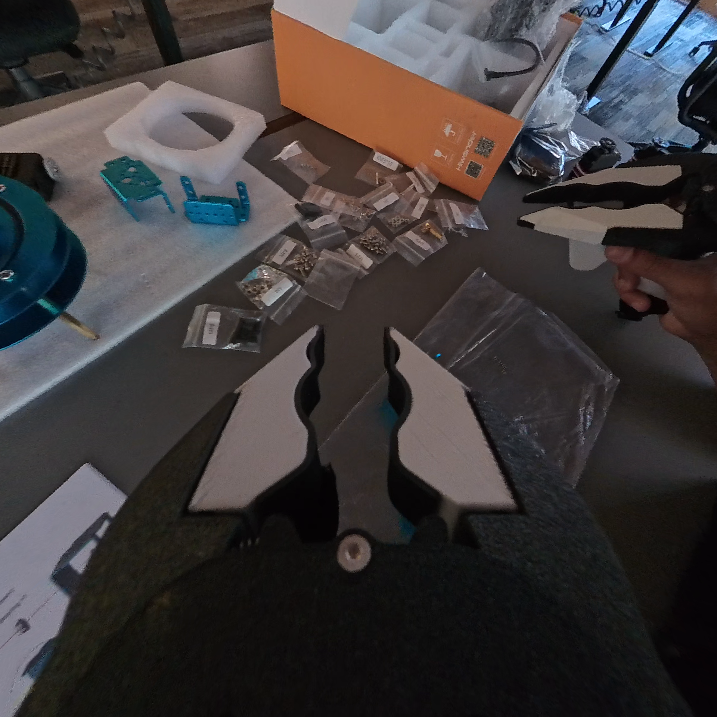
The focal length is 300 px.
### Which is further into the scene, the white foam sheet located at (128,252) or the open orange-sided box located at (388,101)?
The open orange-sided box.

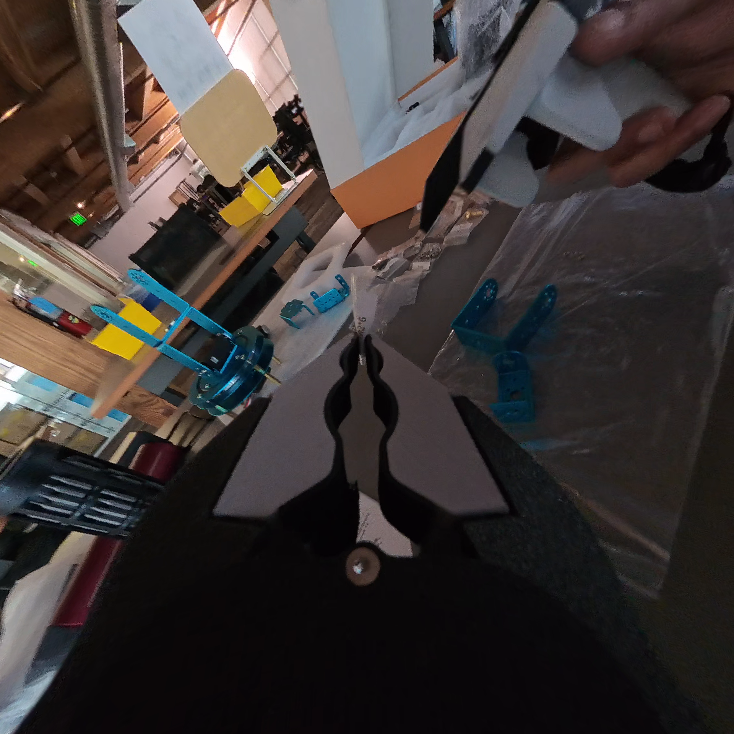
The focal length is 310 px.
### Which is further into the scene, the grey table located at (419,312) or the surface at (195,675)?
The grey table located at (419,312).

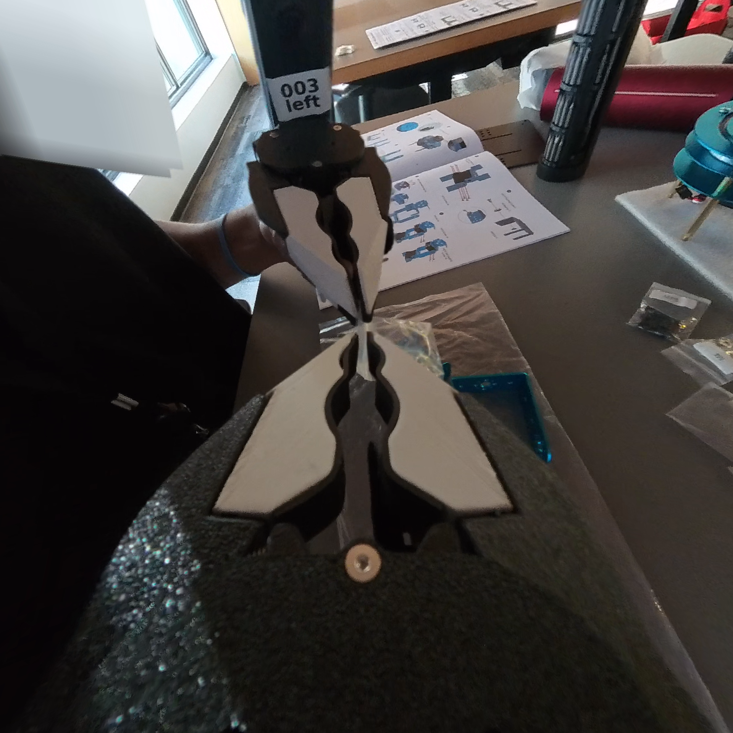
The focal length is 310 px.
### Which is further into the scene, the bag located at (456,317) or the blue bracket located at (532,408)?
The bag.

